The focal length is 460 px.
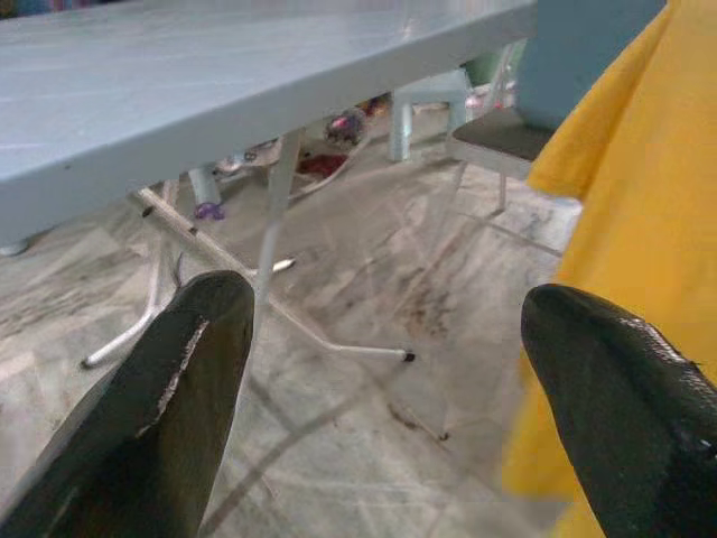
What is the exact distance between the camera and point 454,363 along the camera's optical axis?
1018mm

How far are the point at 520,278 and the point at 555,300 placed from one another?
119.7 centimetres

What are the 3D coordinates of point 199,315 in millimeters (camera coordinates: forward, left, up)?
(74, 26, -8)

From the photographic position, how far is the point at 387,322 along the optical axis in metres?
1.13

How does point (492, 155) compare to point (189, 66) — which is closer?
point (189, 66)

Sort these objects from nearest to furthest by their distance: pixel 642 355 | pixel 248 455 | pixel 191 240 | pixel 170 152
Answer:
pixel 642 355
pixel 170 152
pixel 191 240
pixel 248 455

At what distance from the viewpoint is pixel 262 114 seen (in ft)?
1.21

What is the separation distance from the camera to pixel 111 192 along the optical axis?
315 mm

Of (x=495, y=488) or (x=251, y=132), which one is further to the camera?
(x=495, y=488)

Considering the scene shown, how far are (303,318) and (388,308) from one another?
21.6 centimetres

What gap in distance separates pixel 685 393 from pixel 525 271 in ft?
4.11

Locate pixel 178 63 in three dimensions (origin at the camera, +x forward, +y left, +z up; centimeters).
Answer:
(46.8, 19.0, 20.7)

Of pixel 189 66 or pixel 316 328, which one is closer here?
pixel 189 66

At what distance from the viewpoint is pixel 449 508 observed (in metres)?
0.80

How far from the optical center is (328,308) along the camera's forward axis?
117.3cm

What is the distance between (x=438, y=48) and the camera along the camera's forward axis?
483 mm

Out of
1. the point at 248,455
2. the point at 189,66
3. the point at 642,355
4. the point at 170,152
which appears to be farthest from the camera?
the point at 248,455

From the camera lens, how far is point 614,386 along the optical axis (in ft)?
0.23

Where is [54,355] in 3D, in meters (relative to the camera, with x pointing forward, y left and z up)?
(1.103, 0.752, -0.220)

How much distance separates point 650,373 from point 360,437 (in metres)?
0.89

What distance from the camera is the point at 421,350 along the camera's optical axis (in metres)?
1.05

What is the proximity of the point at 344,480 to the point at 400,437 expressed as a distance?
134 millimetres

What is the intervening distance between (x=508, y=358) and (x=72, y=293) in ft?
3.88
